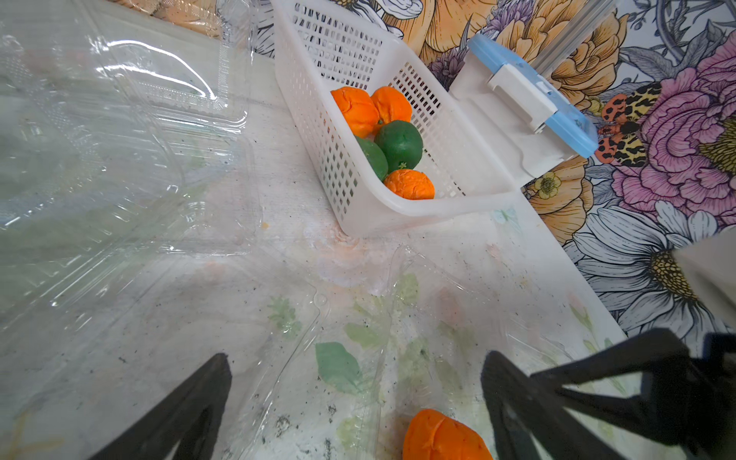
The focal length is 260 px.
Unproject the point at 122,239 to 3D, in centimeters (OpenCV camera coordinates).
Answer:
(-16.7, 1.1, 18.1)

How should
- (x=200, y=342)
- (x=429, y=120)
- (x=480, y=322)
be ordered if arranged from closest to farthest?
(x=200, y=342), (x=480, y=322), (x=429, y=120)

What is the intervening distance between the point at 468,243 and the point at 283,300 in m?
0.284

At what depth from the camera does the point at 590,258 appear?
23.21 inches

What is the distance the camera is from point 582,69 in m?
0.611

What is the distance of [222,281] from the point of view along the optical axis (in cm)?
19.7

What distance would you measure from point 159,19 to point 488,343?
56.1cm

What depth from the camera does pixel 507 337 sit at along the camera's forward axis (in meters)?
0.317

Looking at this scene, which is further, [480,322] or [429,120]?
[429,120]

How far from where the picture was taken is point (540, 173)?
40.0cm

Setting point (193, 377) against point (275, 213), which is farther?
point (275, 213)

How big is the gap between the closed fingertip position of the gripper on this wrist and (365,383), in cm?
13.3

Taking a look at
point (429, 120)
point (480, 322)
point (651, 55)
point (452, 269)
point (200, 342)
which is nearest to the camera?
point (200, 342)

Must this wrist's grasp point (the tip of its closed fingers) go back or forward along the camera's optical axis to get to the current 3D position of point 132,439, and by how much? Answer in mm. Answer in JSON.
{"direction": "back", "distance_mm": 35}

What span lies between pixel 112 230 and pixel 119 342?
0.243 feet

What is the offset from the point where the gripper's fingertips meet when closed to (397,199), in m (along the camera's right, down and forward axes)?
(0.028, -0.067, 0.100)

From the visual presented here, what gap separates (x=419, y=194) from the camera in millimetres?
297

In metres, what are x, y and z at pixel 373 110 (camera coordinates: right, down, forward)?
(0.019, -0.143, 0.354)

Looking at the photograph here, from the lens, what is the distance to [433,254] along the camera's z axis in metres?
0.332

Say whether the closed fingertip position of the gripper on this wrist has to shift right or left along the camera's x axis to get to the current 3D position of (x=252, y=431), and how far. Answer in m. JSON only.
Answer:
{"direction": "left", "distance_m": 0.067}

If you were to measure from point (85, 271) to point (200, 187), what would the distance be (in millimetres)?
94

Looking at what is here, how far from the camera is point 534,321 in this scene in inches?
14.40

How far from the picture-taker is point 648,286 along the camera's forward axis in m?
0.518

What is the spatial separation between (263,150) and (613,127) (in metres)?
0.729

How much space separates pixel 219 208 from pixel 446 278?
26.0cm

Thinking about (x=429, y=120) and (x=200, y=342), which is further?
(x=429, y=120)

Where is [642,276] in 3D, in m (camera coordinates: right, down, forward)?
(0.576, 0.102, 0.525)
